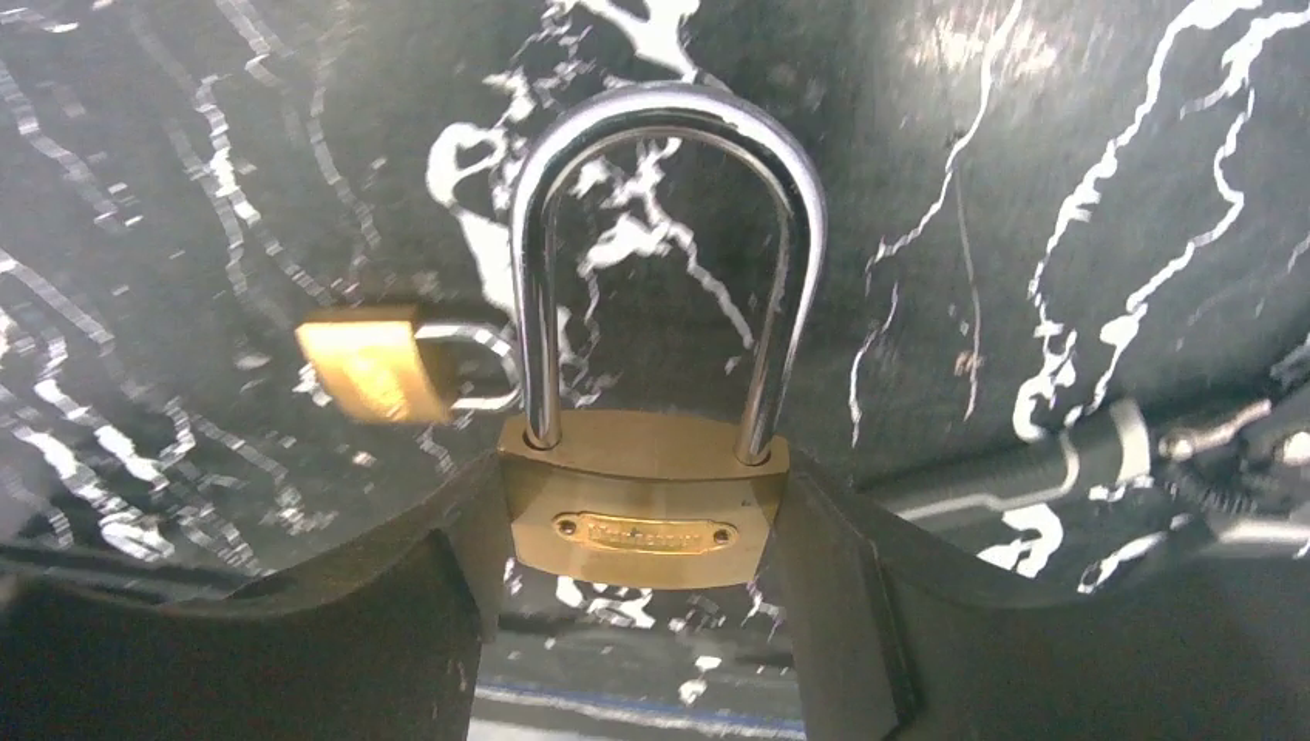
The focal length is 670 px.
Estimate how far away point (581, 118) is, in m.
0.092
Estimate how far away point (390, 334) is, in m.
0.179
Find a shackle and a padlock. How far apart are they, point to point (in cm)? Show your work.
Shackle: at (657, 108), depth ≈ 9.0 cm
Padlock: at (643, 490), depth ≈ 12.3 cm
Difference in the image plane ≈ 5.7 cm
Depth difference = 12.3 − 9.0 = 3.3 cm
Straight-line distance = √(difference in the image plane² + depth difference²) = √(5.7² + 3.3²) = 6.6 cm
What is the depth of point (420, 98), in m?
0.149
